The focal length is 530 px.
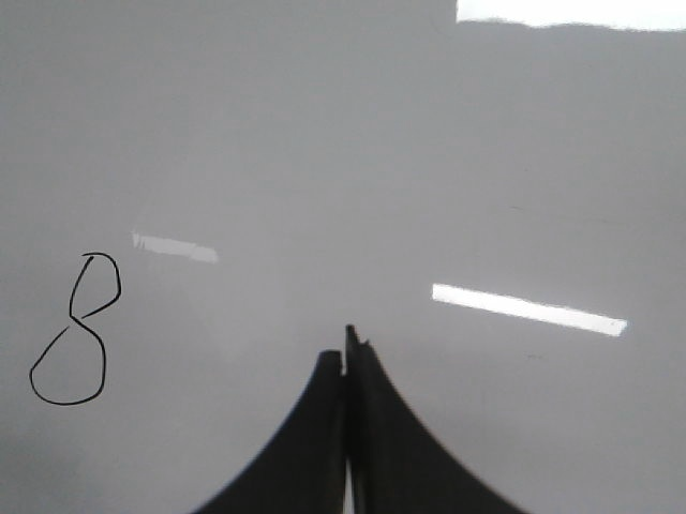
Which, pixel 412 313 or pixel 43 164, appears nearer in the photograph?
pixel 412 313

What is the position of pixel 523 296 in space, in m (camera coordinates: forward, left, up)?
(0.357, -0.124, -0.035)

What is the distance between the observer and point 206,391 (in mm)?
402

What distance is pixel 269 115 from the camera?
43.2 centimetres

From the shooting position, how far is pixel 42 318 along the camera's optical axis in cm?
45.2

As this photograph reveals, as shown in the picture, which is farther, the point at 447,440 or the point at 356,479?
the point at 447,440

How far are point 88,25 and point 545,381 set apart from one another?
0.480m

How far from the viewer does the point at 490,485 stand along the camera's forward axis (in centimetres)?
34.0

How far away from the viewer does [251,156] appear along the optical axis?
16.96 inches

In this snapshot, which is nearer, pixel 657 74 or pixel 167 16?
pixel 657 74

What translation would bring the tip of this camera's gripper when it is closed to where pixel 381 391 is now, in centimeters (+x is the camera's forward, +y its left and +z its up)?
(-2.4, -0.4, 0.6)

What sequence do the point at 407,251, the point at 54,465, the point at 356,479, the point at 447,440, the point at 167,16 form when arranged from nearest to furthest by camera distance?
the point at 356,479
the point at 447,440
the point at 407,251
the point at 54,465
the point at 167,16

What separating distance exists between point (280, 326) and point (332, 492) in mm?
332

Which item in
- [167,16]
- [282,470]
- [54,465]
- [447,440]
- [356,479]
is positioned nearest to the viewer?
[282,470]

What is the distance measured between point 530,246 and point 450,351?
0.090 meters

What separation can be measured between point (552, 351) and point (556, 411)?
3.7cm

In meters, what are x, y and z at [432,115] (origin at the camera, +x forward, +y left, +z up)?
(0.398, -0.070, 0.098)

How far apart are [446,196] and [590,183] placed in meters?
0.095

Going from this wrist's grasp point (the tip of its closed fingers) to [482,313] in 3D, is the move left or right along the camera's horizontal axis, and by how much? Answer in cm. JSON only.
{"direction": "right", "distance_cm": 9.5}

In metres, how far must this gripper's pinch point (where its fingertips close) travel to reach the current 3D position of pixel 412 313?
0.261

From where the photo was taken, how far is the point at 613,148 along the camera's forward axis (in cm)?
36.2

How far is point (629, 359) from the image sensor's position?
333 millimetres

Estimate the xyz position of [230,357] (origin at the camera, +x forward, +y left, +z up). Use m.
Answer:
(0.402, 0.083, -0.086)

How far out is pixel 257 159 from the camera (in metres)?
0.429

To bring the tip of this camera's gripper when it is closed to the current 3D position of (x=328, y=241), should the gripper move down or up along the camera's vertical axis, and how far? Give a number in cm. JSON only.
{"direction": "up", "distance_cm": 3.4}

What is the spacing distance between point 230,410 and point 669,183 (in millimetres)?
342

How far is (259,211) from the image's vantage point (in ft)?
1.380
